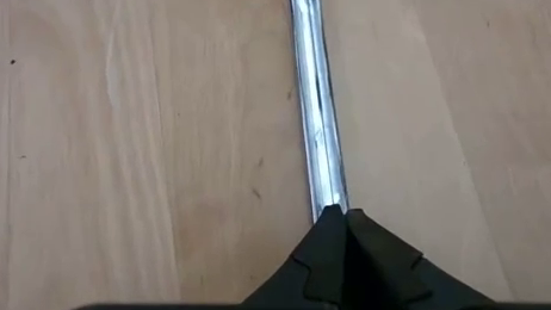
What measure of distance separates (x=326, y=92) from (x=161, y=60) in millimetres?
55

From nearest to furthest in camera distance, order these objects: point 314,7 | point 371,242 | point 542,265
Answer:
point 371,242, point 542,265, point 314,7

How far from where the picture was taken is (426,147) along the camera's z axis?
0.119 m

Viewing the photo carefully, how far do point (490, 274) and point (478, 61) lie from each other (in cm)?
7.1

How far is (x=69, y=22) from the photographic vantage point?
0.135 meters

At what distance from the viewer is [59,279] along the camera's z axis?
0.111 m

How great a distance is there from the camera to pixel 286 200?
11.5 cm

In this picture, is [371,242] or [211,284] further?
[211,284]

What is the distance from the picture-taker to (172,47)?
0.432 ft

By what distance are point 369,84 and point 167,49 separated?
6.8cm

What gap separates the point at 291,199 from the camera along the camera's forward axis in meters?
0.115

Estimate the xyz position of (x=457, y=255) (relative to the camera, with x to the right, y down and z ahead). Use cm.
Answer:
(5.3, 3.0, 10.9)

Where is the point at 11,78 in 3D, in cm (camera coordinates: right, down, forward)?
(-8.4, -2.4, 12.9)

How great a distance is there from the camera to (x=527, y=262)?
0.108 meters

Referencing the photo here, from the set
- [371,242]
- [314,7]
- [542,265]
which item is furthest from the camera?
[314,7]

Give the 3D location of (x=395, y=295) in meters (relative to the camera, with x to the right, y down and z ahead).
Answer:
(0.019, 0.022, 0.060)

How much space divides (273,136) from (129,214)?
0.158ft

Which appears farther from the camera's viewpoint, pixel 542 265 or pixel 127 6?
pixel 127 6

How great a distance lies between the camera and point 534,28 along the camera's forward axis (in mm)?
132

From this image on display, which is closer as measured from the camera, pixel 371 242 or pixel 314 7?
pixel 371 242

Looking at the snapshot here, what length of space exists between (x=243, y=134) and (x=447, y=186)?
6.5 centimetres

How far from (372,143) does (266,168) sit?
0.112 ft

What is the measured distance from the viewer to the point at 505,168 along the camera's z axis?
11.7 centimetres
